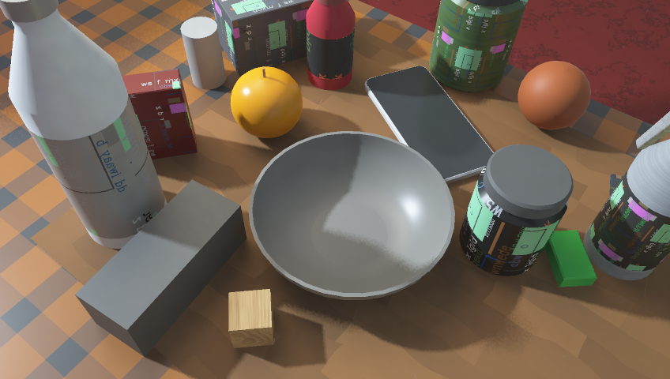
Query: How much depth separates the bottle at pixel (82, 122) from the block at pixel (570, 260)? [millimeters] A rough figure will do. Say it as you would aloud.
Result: ninety-four millimetres
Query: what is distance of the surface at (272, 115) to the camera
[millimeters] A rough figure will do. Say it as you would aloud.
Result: five hundred two millimetres
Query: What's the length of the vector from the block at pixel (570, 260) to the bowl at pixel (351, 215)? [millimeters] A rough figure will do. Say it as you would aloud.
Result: one hundred eighty-three millimetres
